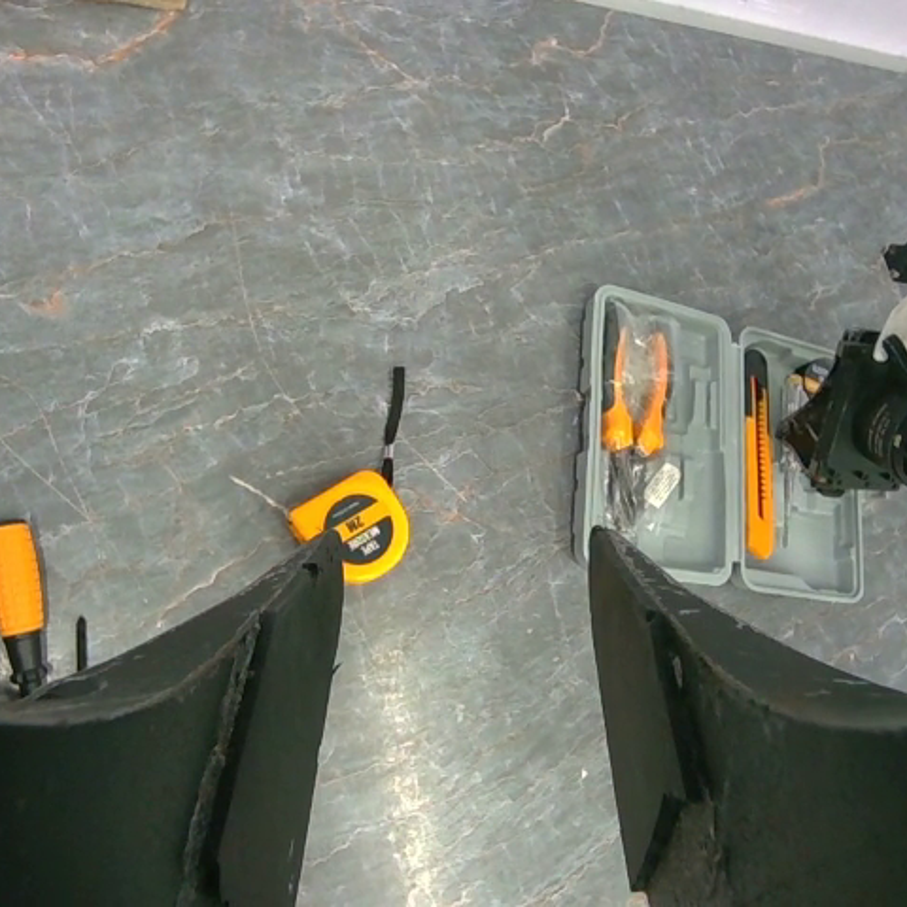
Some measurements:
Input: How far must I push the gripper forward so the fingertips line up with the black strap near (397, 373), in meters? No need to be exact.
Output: About 0.26 meters
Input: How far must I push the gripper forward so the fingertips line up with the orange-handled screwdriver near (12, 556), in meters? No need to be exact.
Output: About 0.11 meters
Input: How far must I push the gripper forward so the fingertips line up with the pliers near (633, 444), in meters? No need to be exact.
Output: About 0.25 meters
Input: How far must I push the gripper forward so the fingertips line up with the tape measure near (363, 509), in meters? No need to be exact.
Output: About 0.17 meters
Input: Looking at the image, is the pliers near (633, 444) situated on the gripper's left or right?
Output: Right
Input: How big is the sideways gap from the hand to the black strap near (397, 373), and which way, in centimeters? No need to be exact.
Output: Left 5 centimeters
